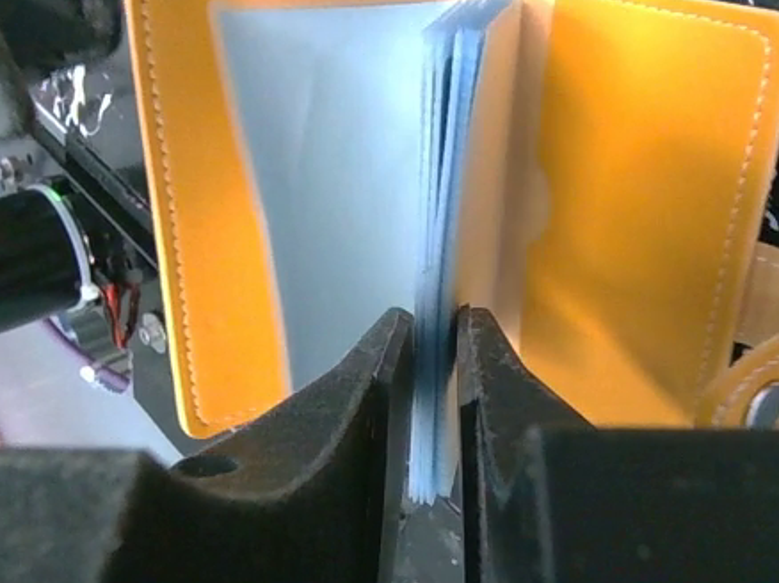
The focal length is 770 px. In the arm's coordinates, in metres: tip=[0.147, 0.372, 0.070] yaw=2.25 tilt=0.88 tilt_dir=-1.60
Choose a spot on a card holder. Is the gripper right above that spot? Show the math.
Card holder: pixel (639, 279)
Going straight down, the gripper lands at: (510, 286)
Offset right in the image ≈ 0.030 m
Offset up in the image ≈ 0.010 m
Image right, in the arm's axes = (cos(yaw), sin(yaw)) = (cos(2.25), sin(2.25)) = (-0.628, 0.778)
Image up, in the arm's axes = (-sin(yaw), cos(yaw)) = (-0.778, -0.628)
Move = offset right * image right + offset up * image up = 0.030 * (-0.628, 0.778) + 0.010 * (-0.778, -0.628) = (-0.027, 0.017) m
Goal = tip + move = (0.147, 0.372) + (-0.027, 0.017) = (0.120, 0.389) m
Distance to move = sqrt((-0.027)^2 + 0.017^2) = 0.032 m
Lined up (within 0.02 m)? 0.032 >= 0.02, so no
